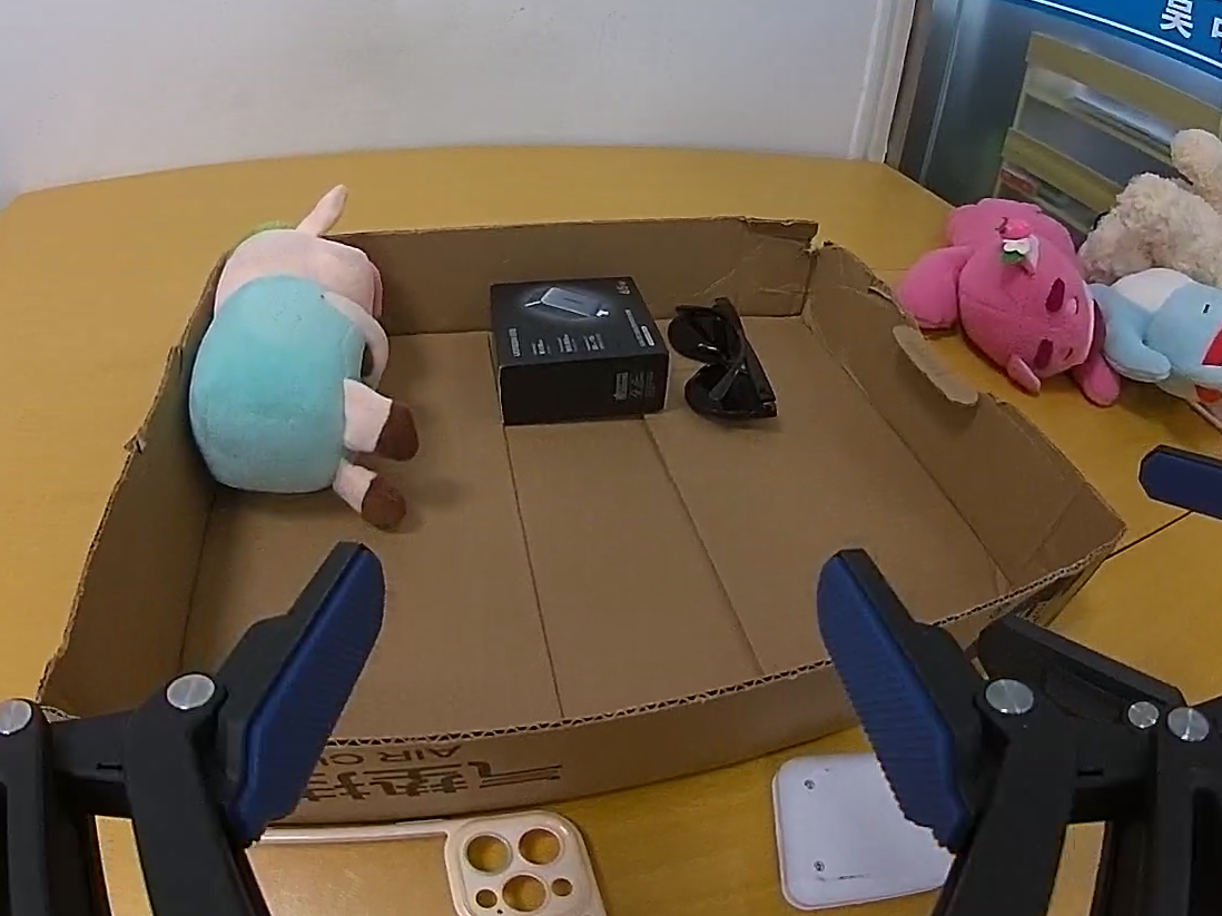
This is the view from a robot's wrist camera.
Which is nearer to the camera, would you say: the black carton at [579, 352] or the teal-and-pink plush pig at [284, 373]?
the teal-and-pink plush pig
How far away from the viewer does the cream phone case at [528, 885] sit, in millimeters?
about 192 millimeters
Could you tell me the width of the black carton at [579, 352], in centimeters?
about 9.9 centimeters
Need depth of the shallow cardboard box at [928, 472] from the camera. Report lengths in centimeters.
about 39.6 centimeters
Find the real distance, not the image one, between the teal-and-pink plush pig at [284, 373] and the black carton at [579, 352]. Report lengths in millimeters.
about 169 millimeters
